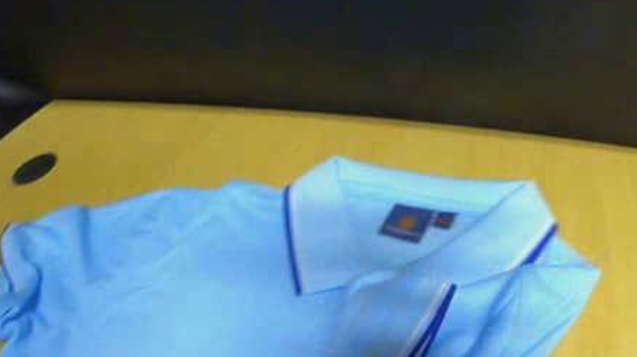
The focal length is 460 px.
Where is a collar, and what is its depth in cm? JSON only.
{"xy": [501, 239], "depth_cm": 26.5}
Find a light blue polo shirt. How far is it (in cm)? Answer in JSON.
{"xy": [186, 304], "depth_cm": 24.9}
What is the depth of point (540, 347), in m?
0.186
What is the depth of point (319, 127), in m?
0.386
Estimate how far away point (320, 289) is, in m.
0.256
